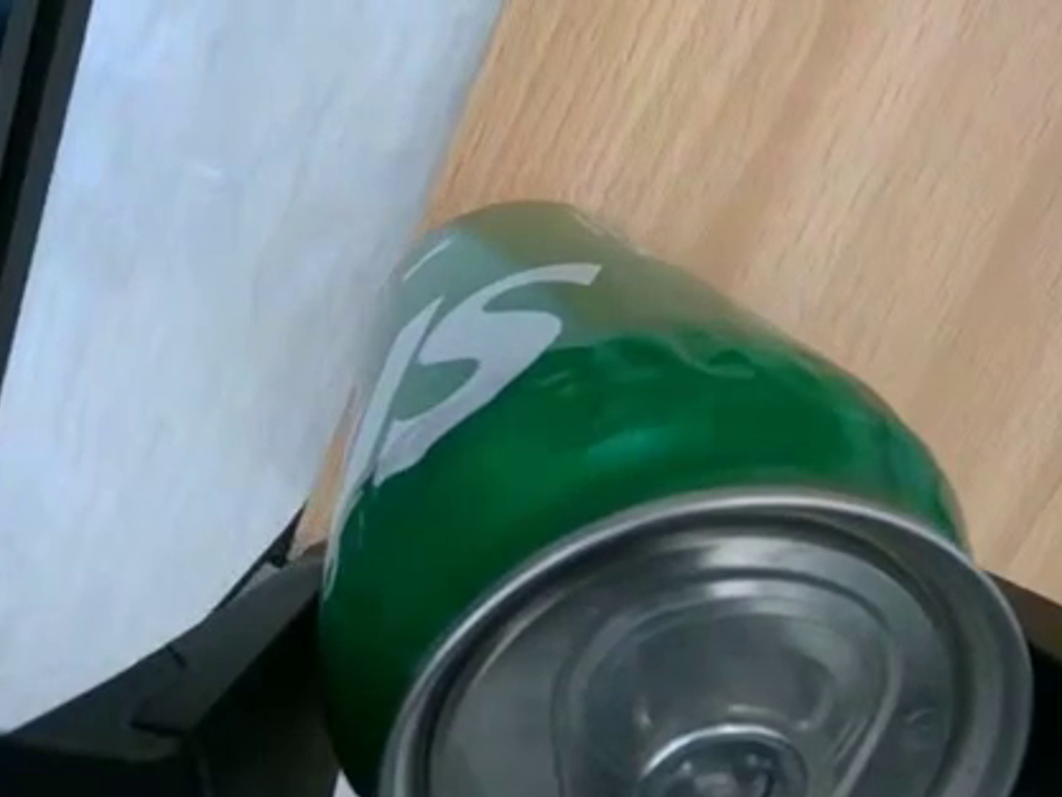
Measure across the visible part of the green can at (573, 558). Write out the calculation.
Physical size ≈ 6.1 cm
Edge pixels: (329, 558), (969, 558)
Apparent size = 969 − 329 = 640 px
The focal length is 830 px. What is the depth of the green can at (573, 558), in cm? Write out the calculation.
Distance from the camera = focal length × physical size ÷ apparent size = 830 × 6.1 ÷ 640 = 7.9 cm
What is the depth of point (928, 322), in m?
0.181
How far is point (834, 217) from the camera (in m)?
0.177
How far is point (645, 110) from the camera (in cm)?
17.4
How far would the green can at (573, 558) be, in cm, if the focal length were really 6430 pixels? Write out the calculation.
Distance from the camera = focal length × physical size ÷ apparent size = 6430 × 6.1 ÷ 640 = 61.3 cm
